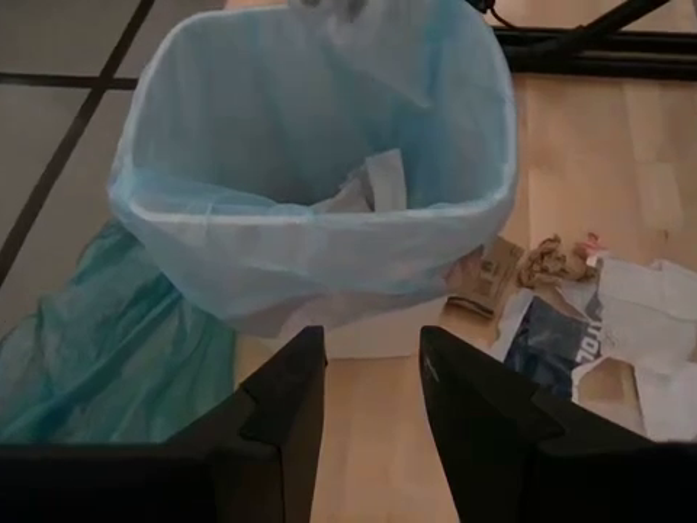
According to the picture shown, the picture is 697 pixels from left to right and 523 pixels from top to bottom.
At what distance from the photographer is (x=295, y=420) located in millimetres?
67

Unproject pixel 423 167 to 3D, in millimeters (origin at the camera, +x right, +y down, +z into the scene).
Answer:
(63, -79, 399)

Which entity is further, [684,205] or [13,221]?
[13,221]

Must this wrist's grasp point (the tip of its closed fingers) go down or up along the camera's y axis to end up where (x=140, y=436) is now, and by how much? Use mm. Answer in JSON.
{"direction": "down", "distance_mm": 145}

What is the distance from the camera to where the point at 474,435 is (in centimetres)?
7.7

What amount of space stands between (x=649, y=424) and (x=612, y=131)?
1.213 ft

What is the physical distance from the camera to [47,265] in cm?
153.4

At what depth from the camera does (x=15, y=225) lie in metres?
1.612

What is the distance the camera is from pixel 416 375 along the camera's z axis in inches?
18.96

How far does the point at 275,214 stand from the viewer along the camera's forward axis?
0.758 ft

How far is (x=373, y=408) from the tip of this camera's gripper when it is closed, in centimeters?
38.2

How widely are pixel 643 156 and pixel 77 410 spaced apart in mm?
709

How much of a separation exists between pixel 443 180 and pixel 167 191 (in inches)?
8.18

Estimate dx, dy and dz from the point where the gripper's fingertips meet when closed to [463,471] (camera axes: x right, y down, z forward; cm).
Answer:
(1.3, 1.6, -2.8)

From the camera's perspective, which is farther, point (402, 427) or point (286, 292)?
point (402, 427)

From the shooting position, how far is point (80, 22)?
2.129 m

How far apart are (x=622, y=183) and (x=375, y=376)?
1.254 feet

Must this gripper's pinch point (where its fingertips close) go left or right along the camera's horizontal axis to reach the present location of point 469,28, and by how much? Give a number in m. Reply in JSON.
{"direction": "right", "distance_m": 0.071}

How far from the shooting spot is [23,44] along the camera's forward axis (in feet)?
6.812

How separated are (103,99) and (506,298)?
76.30 inches

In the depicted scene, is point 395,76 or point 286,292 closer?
point 286,292

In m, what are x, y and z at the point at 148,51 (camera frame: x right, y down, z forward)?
(-0.867, -0.911, 2.009)

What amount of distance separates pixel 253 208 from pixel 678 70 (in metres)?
0.678

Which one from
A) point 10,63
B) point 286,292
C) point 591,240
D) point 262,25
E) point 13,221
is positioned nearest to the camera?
point 286,292

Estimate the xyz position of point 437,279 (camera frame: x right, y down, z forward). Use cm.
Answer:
(5.0, 1.0, 26.7)

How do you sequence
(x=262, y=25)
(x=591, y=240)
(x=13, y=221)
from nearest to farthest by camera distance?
(x=262, y=25) < (x=591, y=240) < (x=13, y=221)

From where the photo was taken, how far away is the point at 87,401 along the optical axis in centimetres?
45.8
